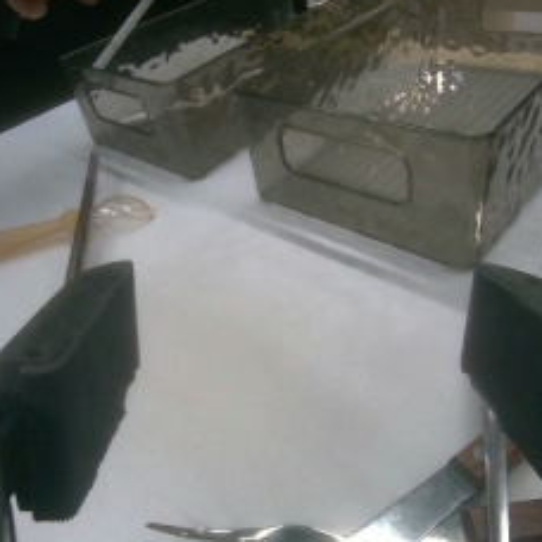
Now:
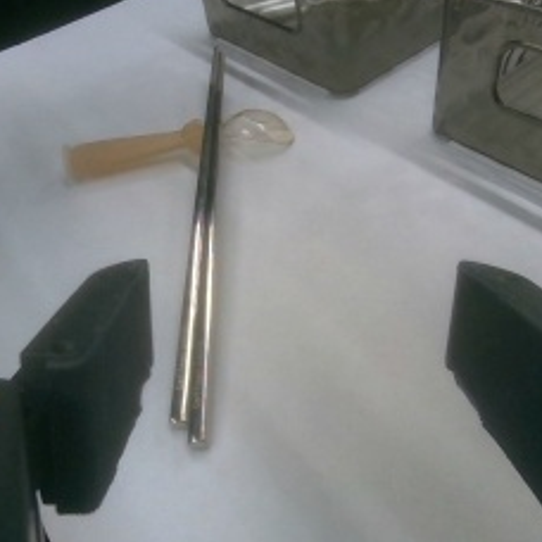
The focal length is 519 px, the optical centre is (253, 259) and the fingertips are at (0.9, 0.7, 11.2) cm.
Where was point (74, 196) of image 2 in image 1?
out of view
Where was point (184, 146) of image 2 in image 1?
[63, 229]
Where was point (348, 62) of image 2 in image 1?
[193, 154]
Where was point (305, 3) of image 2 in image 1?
[152, 113]
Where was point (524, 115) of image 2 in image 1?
[307, 176]
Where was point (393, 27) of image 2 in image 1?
[225, 124]
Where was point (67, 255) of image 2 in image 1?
out of view
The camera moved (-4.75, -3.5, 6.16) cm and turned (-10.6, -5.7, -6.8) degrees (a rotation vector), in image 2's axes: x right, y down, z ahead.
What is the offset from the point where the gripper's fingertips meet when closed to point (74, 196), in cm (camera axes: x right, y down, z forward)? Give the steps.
Same point in image 1: out of view, so can't triangulate
Depth by eye ≈ 28.6 cm
Right of the camera = (x - centre x) × depth / focal length = (74 - 253) × 28.6 / 519 = -9.9 cm
Down from the camera = (y - centre y) × depth / focal length = (196 - 259) × 28.6 / 519 = -3.5 cm
From the fingertips = (right, down, depth) - fingertips = (-9.9, -3.5, 28.6) - (0.9, 0.7, 11.2) = (-10.8, -4.2, 17.4) cm
Between the fingers? no
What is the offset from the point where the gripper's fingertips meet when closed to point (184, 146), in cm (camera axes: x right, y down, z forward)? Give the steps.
Same point in image 1: (63, 229)
Lens distortion: small
With the camera's turn undone = (63, 229) rotated by (10.6, 5.7, 6.8) degrees = (125, 113)
Parallax in x = 125 - 184 = -59 px
Pixels from centre = 125 - 253 = -128 px
Depth = (focal length × move right - pixels from centre × move ahead) / parallax = (519 × (-4.75) - (-128) × 6.16) / (-59) = (-2465.25 - (-788.48)) / (-59) = -1676.77 / (-59) = 28.4 cm
Right of the camera = (x - centre x) × depth / focal length = (184 - 253) × 28.4 / 519 = -3.8 cm
Down from the camera = (y - centre y) × depth / focal length = (146 - 259) × 28.4 / 519 = -6.2 cm
From the fingertips = (right, down, depth) - fingertips = (-3.8, -6.2, 28.4) - (0.9, 0.7, 11.2) = (-4.7, -6.9, 17.2) cm
Between the fingers? no
